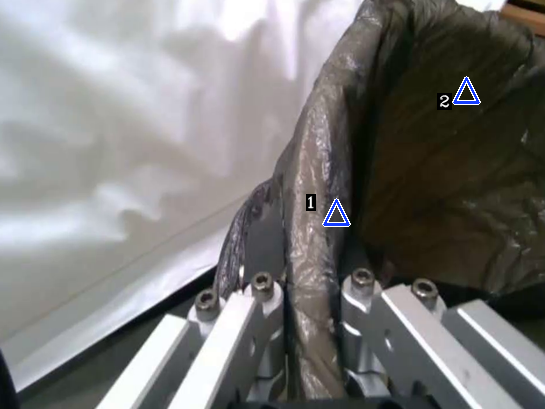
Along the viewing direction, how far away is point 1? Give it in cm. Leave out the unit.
10.9
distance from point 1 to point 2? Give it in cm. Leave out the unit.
11.6
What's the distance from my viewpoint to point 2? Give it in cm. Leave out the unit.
16.4
